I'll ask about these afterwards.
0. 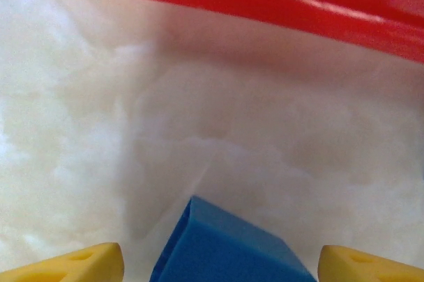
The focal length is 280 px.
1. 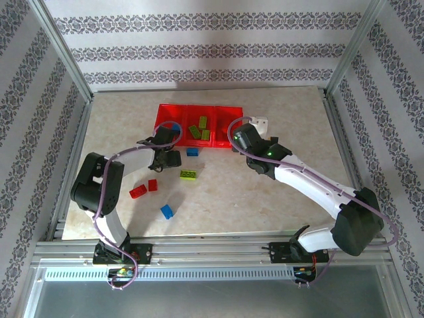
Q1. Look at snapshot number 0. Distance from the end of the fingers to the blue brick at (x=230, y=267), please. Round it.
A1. 1 in.

